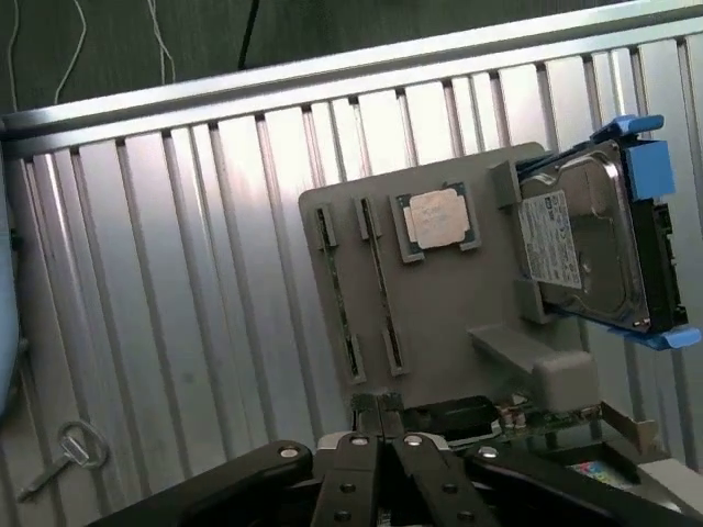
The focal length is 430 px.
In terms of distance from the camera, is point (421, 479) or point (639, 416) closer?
point (421, 479)

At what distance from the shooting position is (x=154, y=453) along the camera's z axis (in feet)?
1.205

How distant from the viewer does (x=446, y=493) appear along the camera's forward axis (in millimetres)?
81

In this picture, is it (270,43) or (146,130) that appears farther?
(270,43)

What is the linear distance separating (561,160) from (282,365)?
25.8 cm

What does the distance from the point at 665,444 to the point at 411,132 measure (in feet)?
1.137

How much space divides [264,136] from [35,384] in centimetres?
28.7

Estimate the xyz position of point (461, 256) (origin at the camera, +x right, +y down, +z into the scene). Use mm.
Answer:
(91, -10, 352)

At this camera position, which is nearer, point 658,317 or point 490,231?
point 658,317

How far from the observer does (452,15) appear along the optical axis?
3.768 ft

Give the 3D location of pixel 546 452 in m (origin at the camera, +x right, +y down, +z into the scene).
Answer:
(0.163, 0.153, 0.355)

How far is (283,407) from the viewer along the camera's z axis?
36.6 cm

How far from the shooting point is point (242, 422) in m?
0.366

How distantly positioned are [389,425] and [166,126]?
0.328 meters

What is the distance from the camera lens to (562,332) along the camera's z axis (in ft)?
1.180

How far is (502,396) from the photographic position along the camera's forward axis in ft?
1.150

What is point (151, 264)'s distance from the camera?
36.2 cm
